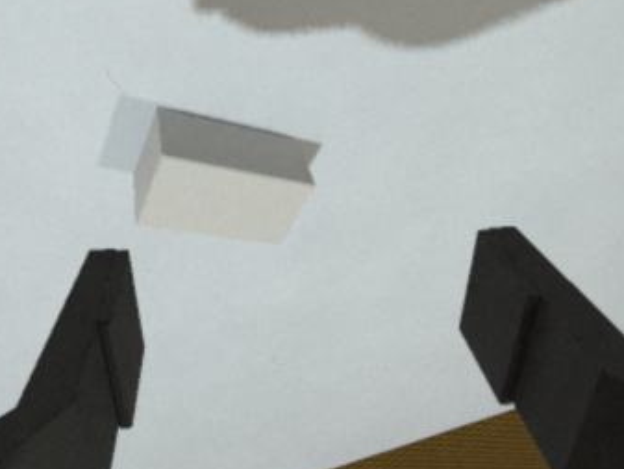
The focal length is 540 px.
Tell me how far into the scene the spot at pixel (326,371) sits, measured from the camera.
about 379 mm
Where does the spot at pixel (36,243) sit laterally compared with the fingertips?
left: 101 mm
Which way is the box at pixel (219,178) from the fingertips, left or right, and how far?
left: 13 mm
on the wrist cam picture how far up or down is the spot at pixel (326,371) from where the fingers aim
down: 251 mm
